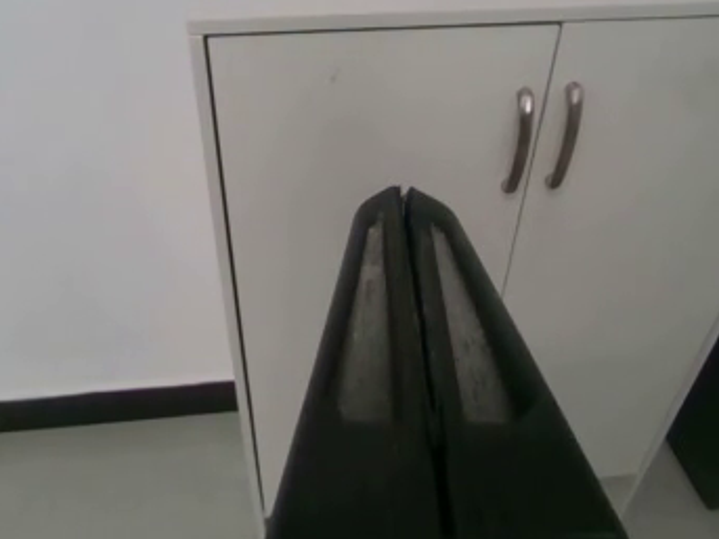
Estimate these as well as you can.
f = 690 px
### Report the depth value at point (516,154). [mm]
588 mm

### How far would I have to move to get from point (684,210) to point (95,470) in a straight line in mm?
914 mm

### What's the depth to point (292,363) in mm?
724 mm

